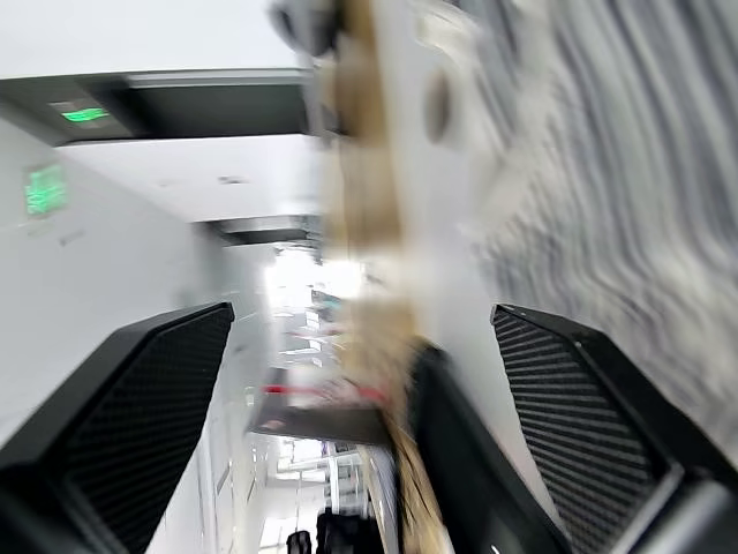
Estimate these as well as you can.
Input: For this image, determine the depth of the point at (602, 80). A rough figure will do.
Output: about 12 cm
Input: How far off is the point at (547, 126) from whoever took this picture? A rough figure will do.
Output: about 15 cm
Input: Of the two, the point at (531, 368) and the point at (284, 413), which one is farther back?
Output: the point at (284, 413)
Input: From the camera, how far is the point at (469, 515)? A rough figure will do.
Output: about 22 cm
Input: What depth would a depth sensor at the camera report for the point at (684, 80)? A rough figure will do.
Output: about 10 cm
Input: Please estimate how far the point at (602, 80) lies from the point at (531, 368). A rough figure will do.
Output: about 11 cm
Input: Estimate the distance that separates the point at (547, 126) and the point at (469, 515). A rough figure will do.
Output: about 22 cm
Input: What's the length of the vector from the point at (284, 413) to the point at (317, 418)? A rough figure will do.
Output: about 6 cm
